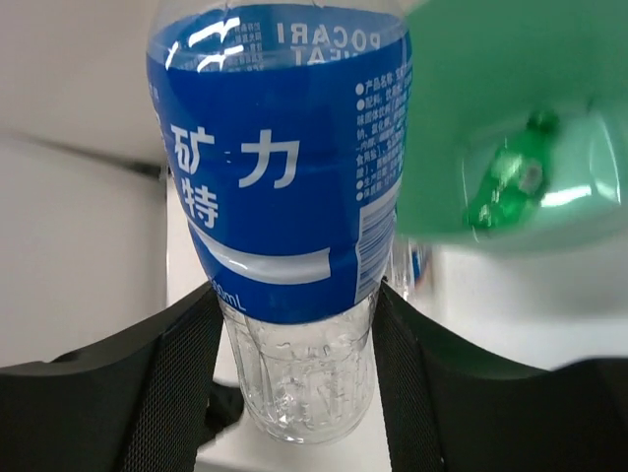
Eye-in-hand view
- Locate the mint-green bin and estimate the distance from the camera (cm).
- 491,99, 44.9 cm
- Give the pixel coordinates of a green bottle.
- 506,182
- Please determine how far apart the surface at 599,298 and the blue-labelled plastic bottle seen at 284,148 are. Tell me briefly.
- Around 48.8 cm, point to point.
